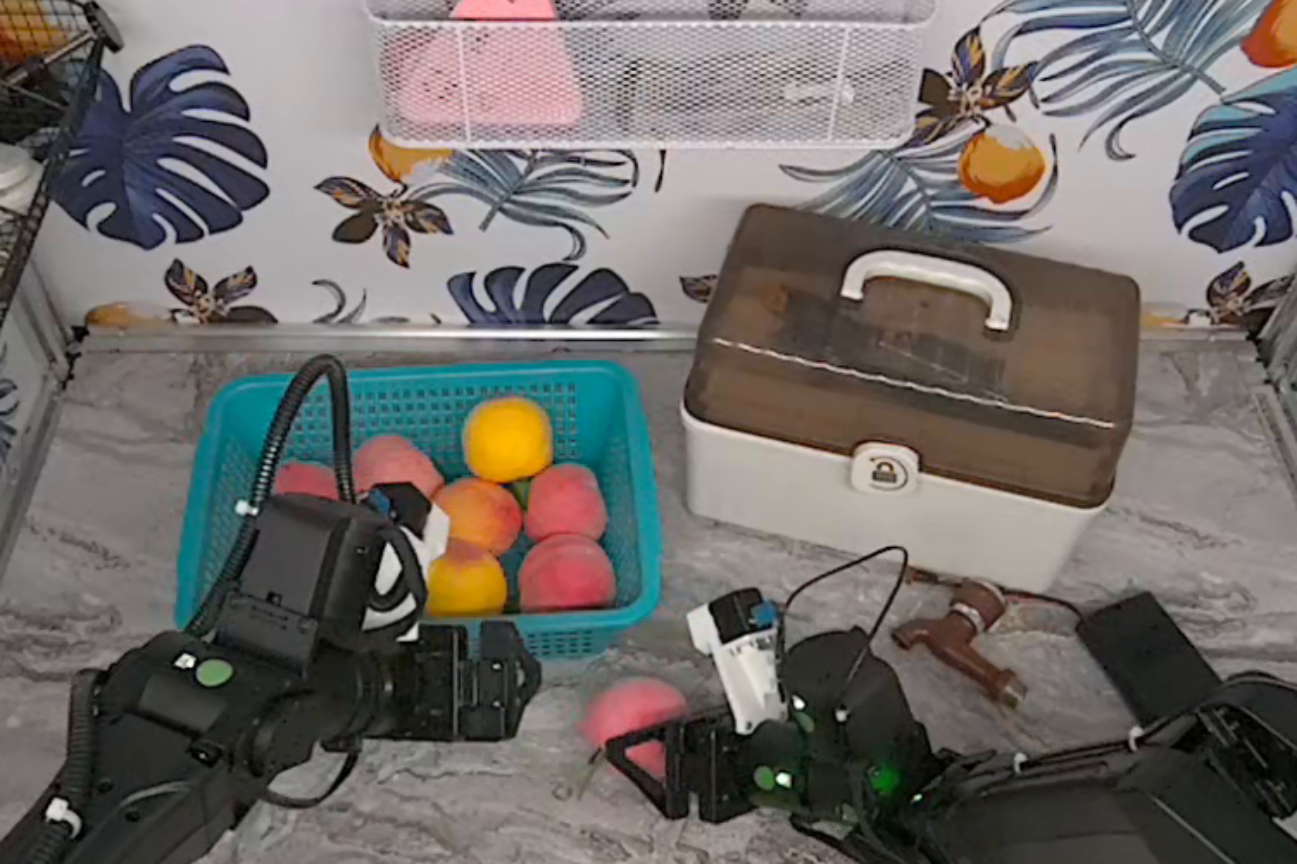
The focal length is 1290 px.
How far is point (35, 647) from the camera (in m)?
1.028
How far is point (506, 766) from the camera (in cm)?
96.3
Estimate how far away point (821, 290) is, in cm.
98.2
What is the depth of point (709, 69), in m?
0.972
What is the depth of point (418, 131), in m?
0.929
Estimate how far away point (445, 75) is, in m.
0.894
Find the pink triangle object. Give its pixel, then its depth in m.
(514, 71), 0.890 m
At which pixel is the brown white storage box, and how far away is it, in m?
(947, 399), 0.913 m
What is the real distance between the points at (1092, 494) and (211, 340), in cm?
83.7
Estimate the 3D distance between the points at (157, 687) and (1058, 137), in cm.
87.9
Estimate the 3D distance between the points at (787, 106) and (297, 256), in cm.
52.3
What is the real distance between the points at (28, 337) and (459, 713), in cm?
74.6
